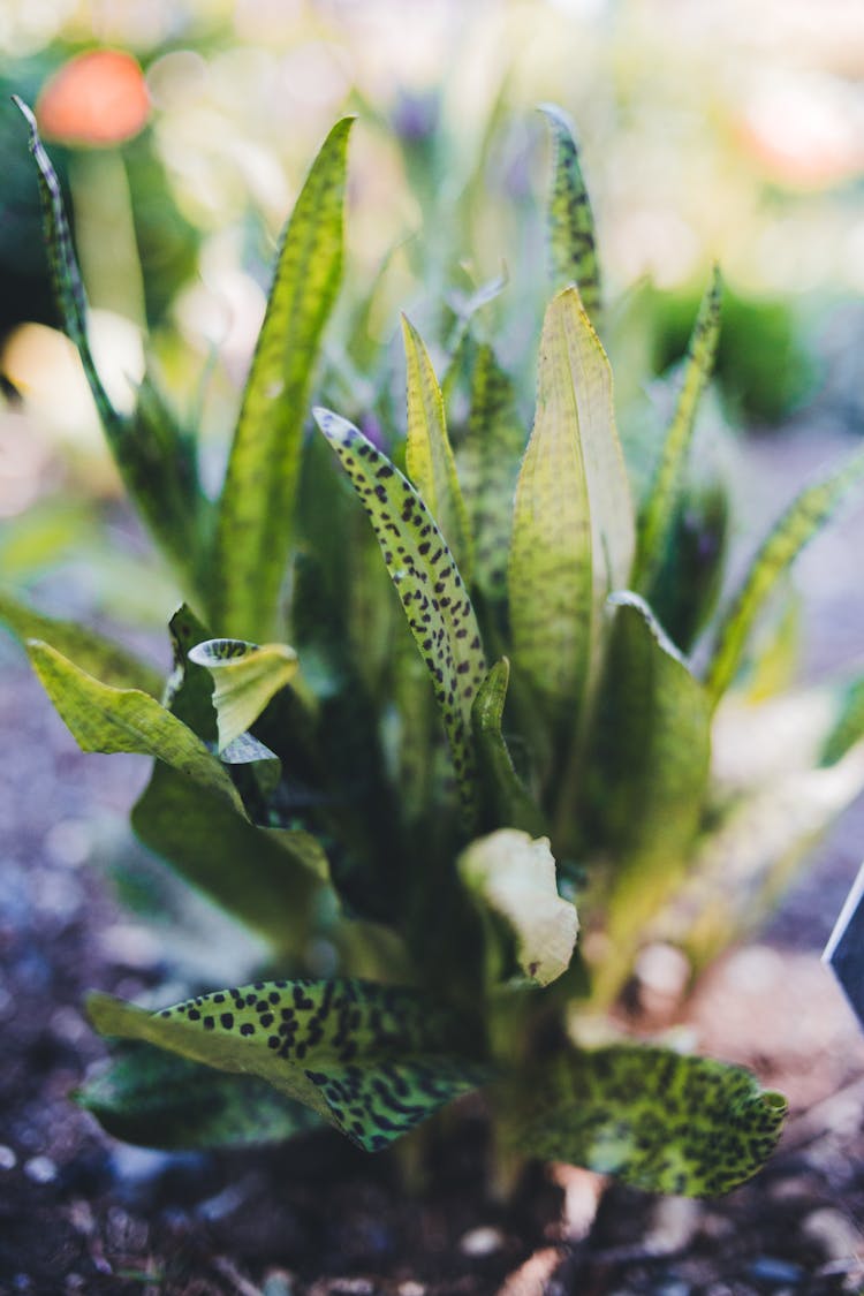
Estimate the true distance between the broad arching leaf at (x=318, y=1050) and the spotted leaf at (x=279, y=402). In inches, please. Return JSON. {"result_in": 7.2}
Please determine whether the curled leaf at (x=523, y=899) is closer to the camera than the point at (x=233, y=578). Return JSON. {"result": true}
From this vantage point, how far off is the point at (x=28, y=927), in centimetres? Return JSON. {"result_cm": 67.7}
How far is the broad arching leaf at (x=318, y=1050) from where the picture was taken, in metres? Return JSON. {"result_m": 0.433}
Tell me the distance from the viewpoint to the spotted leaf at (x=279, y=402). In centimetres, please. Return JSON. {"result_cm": 47.4}
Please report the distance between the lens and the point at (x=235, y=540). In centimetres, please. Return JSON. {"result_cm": 49.5}
